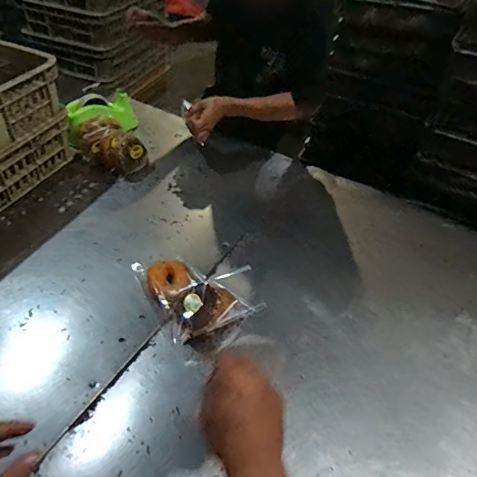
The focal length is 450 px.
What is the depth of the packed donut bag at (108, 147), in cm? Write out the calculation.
Endpoints: (81, 124), (141, 170)
Actual size ≈ 20.2 cm
Size in the image = √((141 - 81)² + (170 - 124)²) = 76 px
Distance = focal length · actual size / size in the image = 450 · 20.2 / 76 = 119.6 cm
